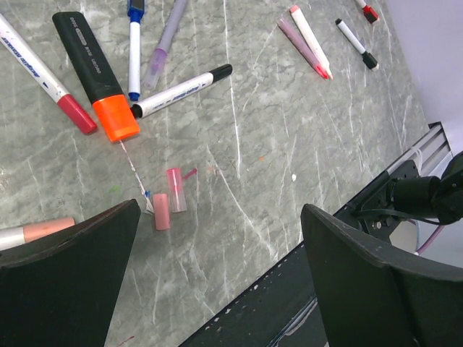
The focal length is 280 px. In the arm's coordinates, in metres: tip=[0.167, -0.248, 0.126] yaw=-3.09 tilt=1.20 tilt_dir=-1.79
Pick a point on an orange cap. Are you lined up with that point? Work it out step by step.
Orange cap: pixel (118, 121)
Where the gripper would land if it went straight down: (147, 220)
Offset right in the image: about -0.036 m
Offset up in the image: about 0.075 m
Image right, in the arm's axes = (cos(yaw), sin(yaw)) = (cos(-3.09), sin(-3.09)) = (-0.999, -0.052)
Image up, in the arm's axes = (-sin(yaw), cos(yaw)) = (0.052, -0.999)
Move = offset right * image right + offset up * image up = -0.036 * (-0.999, -0.052) + 0.075 * (0.052, -0.999) = (0.040, -0.073) m
Target = tip + move = (0.167, -0.248) + (0.040, -0.073) = (0.207, -0.321) m
Distance to move = sqrt(0.040^2 + (-0.073)^2) = 0.083 m
Lined up (within 0.02 m)? 0.083 >= 0.02, so no
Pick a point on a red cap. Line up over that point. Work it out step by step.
Red cap: pixel (68, 104)
Where the gripper would land if it went straight down: (147, 220)
Offset right in the image: about -0.072 m
Offset up in the image: about 0.082 m
Image right, in the arm's axes = (cos(yaw), sin(yaw)) = (cos(-3.09), sin(-3.09)) = (-0.999, -0.052)
Image up, in the arm's axes = (-sin(yaw), cos(yaw)) = (0.052, -0.999)
Move = offset right * image right + offset up * image up = -0.072 * (-0.999, -0.052) + 0.082 * (0.052, -0.999) = (0.076, -0.078) m
Target = tip + move = (0.167, -0.248) + (0.076, -0.078) = (0.243, -0.326) m
Distance to move = sqrt(0.076^2 + (-0.078)^2) = 0.109 m
Already lined up (within 0.02 m)? 0.109 >= 0.02, so no
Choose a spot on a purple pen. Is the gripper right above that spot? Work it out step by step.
Purple pen: pixel (291, 34)
Where the gripper would land if it went straight down: (147, 220)
Offset right in the image: about 0.167 m
Offset up in the image: about 0.254 m
Image right, in the arm's axes = (cos(yaw), sin(yaw)) = (cos(-3.09), sin(-3.09)) = (-0.999, -0.052)
Image up, in the arm's axes = (-sin(yaw), cos(yaw)) = (0.052, -0.999)
Move = offset right * image right + offset up * image up = 0.167 * (-0.999, -0.052) + 0.254 * (0.052, -0.999) = (-0.154, -0.262) m
Target = tip + move = (0.167, -0.248) + (-0.154, -0.262) = (0.013, -0.510) m
Distance to move = sqrt((-0.154)^2 + (-0.262)^2) = 0.304 m
Lined up (within 0.02 m)? 0.304 >= 0.02, so no
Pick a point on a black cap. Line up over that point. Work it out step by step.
Black cap: pixel (222, 71)
Where the gripper would land if it went straight down: (147, 220)
Offset right in the image: about 0.061 m
Offset up in the image: about 0.157 m
Image right, in the arm's axes = (cos(yaw), sin(yaw)) = (cos(-3.09), sin(-3.09)) = (-0.999, -0.052)
Image up, in the arm's axes = (-sin(yaw), cos(yaw)) = (0.052, -0.999)
Move = offset right * image right + offset up * image up = 0.061 * (-0.999, -0.052) + 0.157 * (0.052, -0.999) = (-0.053, -0.160) m
Target = tip + move = (0.167, -0.248) + (-0.053, -0.160) = (0.114, -0.408) m
Distance to move = sqrt((-0.053)^2 + (-0.160)^2) = 0.169 m
Already lined up (within 0.02 m)? 0.169 >= 0.02, so no
